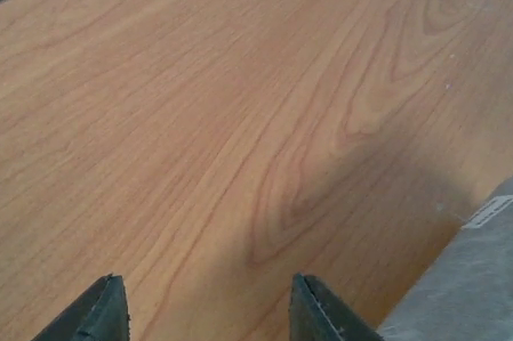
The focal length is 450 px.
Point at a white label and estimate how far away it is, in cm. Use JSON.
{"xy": [496, 204], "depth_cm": 19.7}
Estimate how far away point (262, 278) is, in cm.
19.9
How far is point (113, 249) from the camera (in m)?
0.191
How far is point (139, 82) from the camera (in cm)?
24.4
